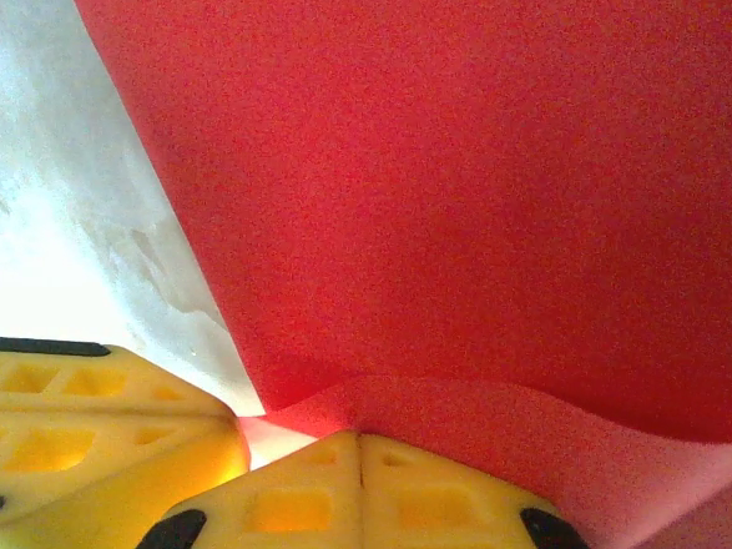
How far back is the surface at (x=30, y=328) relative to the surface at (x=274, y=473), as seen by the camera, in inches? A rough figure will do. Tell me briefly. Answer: That's about 9 in.
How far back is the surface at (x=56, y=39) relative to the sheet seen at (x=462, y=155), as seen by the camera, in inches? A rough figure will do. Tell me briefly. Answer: That's about 2 in.
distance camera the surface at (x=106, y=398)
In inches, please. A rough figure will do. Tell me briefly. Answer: Estimated at 3 in.
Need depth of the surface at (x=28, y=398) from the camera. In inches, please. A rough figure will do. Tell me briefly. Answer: Depth: 3 in.
